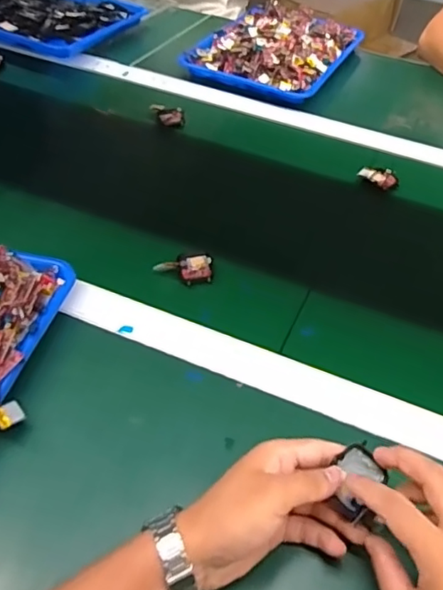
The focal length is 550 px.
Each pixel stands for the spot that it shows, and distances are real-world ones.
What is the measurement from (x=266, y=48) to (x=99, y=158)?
1.076 feet

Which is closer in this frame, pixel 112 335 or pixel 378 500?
pixel 378 500

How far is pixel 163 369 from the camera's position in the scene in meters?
0.542

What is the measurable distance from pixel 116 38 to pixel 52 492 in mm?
798

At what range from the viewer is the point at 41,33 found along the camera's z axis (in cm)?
93.1

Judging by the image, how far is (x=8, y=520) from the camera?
1.546 ft

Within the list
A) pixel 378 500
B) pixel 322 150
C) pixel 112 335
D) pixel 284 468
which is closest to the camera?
pixel 378 500

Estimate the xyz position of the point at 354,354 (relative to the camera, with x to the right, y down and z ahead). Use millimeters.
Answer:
(137, 57, 557)

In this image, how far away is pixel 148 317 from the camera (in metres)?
0.582

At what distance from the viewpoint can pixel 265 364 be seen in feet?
1.801

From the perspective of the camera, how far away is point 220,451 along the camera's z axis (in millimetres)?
491

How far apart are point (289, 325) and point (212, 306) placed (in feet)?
0.275

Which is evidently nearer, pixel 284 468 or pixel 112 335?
pixel 284 468

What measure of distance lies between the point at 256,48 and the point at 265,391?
2.006 ft

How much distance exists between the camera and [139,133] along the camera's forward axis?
32.07 inches

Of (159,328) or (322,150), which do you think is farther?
(322,150)

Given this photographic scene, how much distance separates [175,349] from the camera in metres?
0.555

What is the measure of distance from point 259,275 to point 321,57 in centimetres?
46.6

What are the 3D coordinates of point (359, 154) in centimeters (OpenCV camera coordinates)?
(20.1, -20.5, 75.8)

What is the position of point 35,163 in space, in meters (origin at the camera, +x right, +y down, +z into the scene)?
(-0.269, -0.203, 0.850)

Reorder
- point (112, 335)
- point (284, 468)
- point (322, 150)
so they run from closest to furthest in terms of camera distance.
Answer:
point (284, 468) < point (112, 335) < point (322, 150)

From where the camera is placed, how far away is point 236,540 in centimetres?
38.5

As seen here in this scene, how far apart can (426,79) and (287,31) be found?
262mm
